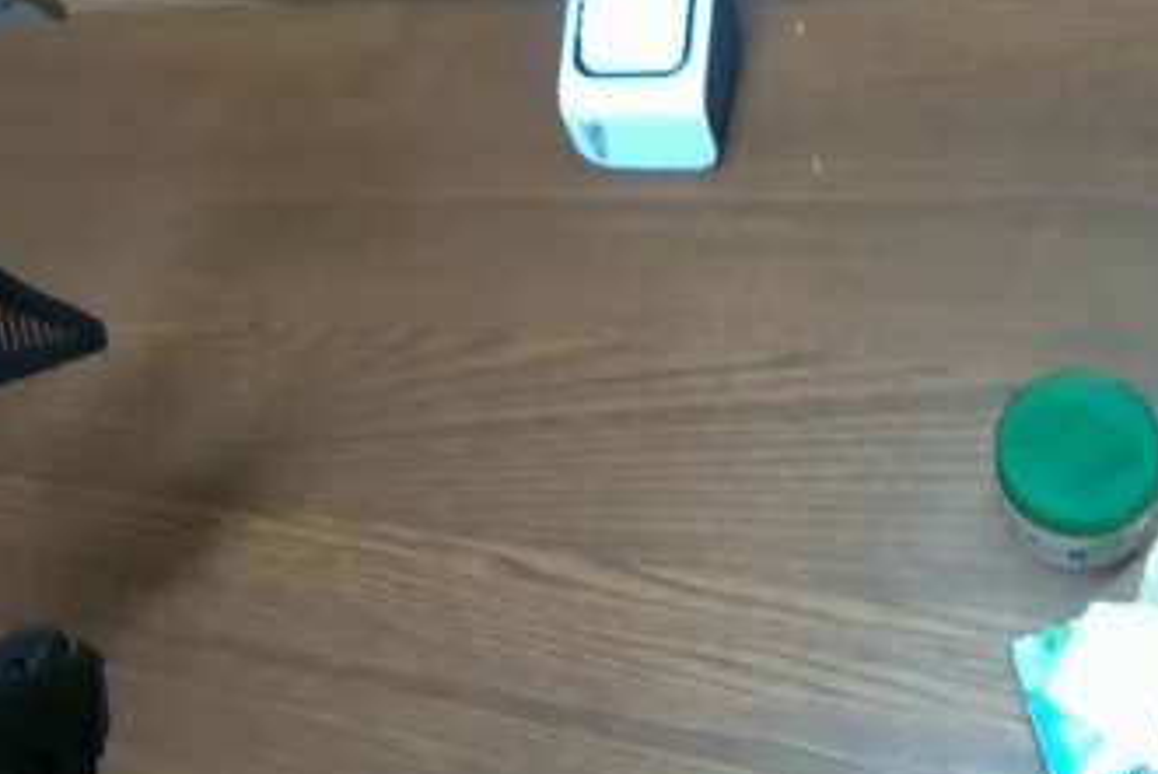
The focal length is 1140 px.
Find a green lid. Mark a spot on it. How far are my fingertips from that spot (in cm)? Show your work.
Where the fingertips would meet: at (683, 691), depth ≈ 9.5 cm
Green lid: at (1082, 436), depth ≈ 45.6 cm
Ahead = object depth − fingertip depth = 45.6 − 9.5 = 36.1 cm
Right of the fingertips ≈ 16.0 cm
Down from the fingertips ≈ 3.0 cm
Straight-line distance = √(ahead² + right² + down²) = √(36.1² + 16.0² + 3.0²) = 39.6 cm
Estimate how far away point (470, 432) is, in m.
0.643
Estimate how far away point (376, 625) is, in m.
0.606
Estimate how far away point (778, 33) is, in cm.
71.0
